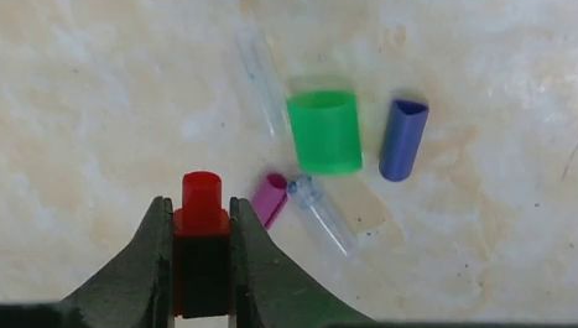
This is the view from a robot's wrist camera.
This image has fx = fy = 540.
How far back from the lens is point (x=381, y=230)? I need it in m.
approx. 0.24 m
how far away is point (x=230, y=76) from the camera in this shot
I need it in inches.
approx. 9 in
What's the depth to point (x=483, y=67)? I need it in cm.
approx. 19 cm
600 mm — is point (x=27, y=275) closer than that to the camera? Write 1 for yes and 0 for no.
1
